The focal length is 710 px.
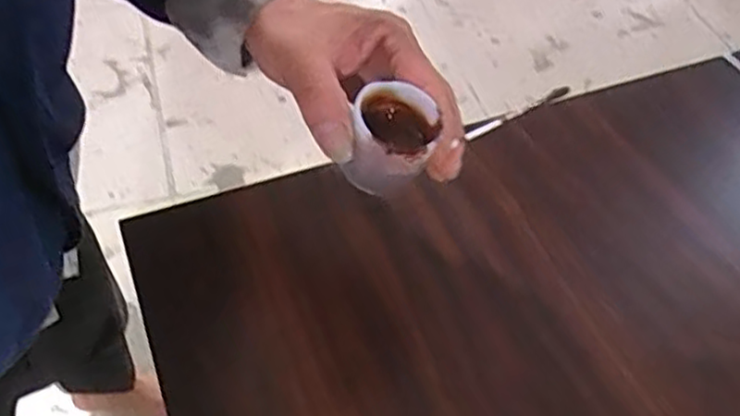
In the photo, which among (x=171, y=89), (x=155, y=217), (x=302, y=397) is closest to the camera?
(x=302, y=397)

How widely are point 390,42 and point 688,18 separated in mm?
1944

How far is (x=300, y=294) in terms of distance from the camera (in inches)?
19.56

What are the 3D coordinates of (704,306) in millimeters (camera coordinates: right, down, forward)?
(237, 70, 505)

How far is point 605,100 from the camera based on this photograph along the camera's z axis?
63.0 centimetres

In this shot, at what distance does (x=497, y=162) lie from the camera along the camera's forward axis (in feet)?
1.907

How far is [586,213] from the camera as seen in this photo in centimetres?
55.7

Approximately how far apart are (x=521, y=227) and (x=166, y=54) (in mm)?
1561

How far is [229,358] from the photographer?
1.515 feet

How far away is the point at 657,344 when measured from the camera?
48.4 centimetres

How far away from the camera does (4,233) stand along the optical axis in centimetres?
33.3

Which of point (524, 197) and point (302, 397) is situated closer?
point (302, 397)

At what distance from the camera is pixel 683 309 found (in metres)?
0.503

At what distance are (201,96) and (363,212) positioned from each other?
138.4 cm

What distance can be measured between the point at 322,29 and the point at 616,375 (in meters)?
0.292

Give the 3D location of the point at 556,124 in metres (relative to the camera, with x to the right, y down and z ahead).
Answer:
(0.160, -0.072, 0.611)

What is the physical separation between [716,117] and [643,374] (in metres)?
0.273

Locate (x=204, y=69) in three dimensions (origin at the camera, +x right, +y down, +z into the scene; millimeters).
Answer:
(-436, -365, 1879)

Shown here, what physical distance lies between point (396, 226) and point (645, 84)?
28.1 centimetres

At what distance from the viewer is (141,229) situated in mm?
524

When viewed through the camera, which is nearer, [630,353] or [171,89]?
[630,353]

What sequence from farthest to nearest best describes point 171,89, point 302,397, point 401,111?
point 171,89
point 302,397
point 401,111

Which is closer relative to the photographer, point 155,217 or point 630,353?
point 630,353
